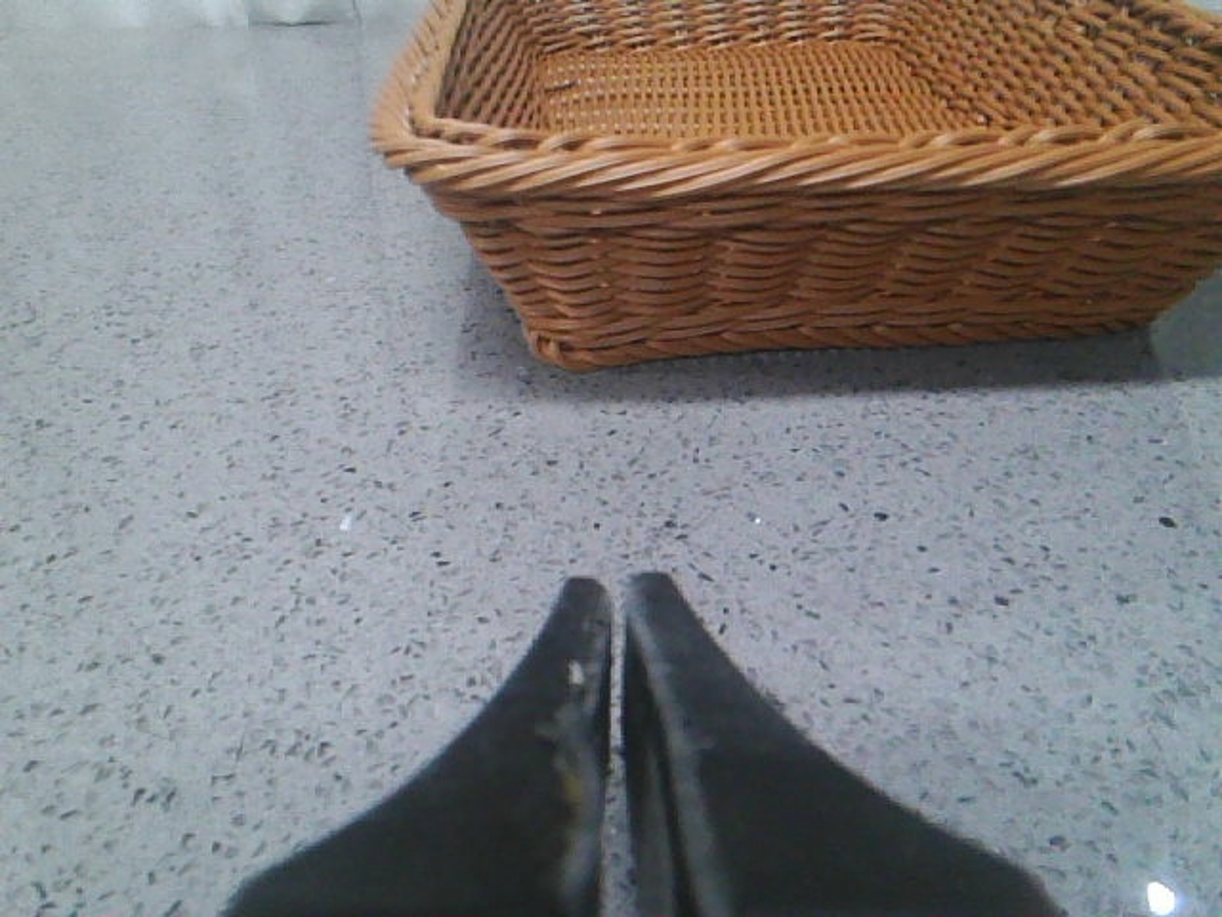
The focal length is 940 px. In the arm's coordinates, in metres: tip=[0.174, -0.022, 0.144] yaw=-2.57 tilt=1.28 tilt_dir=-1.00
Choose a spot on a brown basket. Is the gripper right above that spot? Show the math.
Brown basket: pixel (821, 249)
Going straight down, the gripper lands at: (600, 857)
Gap right in the image ≈ 0.046 m
Gap up in the image ≈ 0.114 m
Image right, in the arm's axes = (cos(yaw), sin(yaw)) = (cos(-2.57), sin(-2.57)) = (-0.841, -0.541)
Image up, in the arm's axes = (-sin(yaw), cos(yaw)) = (0.541, -0.841)
Move = gap right * image right + gap up * image up = 0.046 * (-0.841, -0.541) + 0.114 * (0.541, -0.841) = (0.023, -0.121) m
New position = tip + move = (0.174, -0.022) + (0.023, -0.121) = (0.197, -0.143) m
Distance to move = sqrt(0.023^2 + (-0.121)^2) = 0.123 m
Lined up (within 0.02 m)? 0.123 >= 0.02, so no
